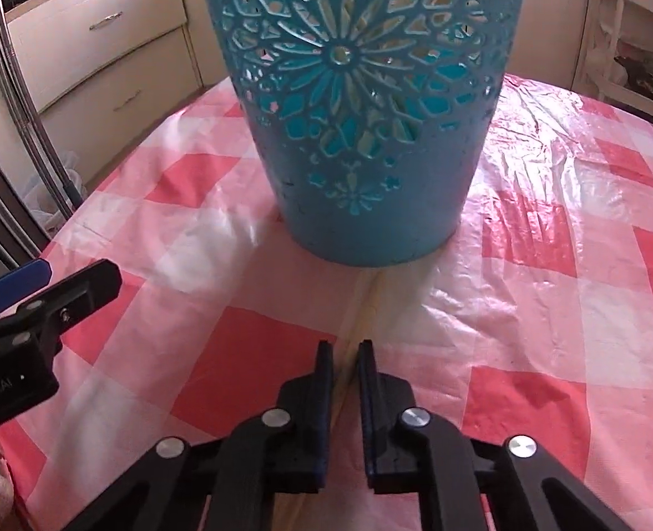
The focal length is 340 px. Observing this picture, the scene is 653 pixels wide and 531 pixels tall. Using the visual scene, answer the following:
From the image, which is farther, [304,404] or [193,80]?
[193,80]

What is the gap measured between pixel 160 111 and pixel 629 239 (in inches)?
59.06

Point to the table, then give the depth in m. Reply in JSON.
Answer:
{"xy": [597, 397], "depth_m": 0.098}

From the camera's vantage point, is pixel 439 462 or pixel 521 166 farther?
pixel 521 166

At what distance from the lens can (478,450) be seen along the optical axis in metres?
0.071

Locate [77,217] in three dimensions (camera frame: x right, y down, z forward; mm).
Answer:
(-196, -38, 214)

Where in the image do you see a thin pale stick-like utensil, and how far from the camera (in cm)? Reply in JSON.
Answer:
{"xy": [361, 309], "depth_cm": 14.3}

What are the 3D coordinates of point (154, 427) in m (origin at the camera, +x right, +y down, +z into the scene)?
(-0.071, 0.065, 0.115)

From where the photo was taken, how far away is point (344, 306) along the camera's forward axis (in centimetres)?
14.5

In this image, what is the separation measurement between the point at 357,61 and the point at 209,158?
18.4 cm

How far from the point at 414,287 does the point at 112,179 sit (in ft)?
0.819

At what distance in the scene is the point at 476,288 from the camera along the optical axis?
5.59 inches

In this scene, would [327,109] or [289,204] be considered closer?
[327,109]

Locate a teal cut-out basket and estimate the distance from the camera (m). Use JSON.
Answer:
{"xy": [364, 92], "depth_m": 0.087}

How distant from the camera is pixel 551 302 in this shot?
131 millimetres

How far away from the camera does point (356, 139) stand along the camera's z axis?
0.333 ft

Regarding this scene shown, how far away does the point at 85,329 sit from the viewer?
149 millimetres

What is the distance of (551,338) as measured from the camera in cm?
12.0

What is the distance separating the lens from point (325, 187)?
12.3 centimetres

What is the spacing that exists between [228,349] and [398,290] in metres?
0.077
